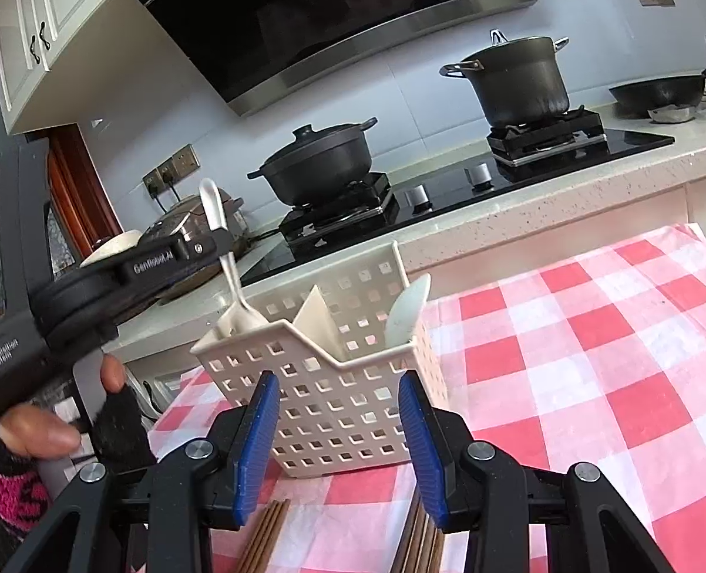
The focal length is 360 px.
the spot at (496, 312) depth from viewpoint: 0.39 m.
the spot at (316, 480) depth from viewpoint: 0.27 m.
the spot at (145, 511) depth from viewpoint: 0.06 m.
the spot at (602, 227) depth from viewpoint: 0.39 m.
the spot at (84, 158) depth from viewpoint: 1.11 m.
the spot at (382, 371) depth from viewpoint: 0.22 m.
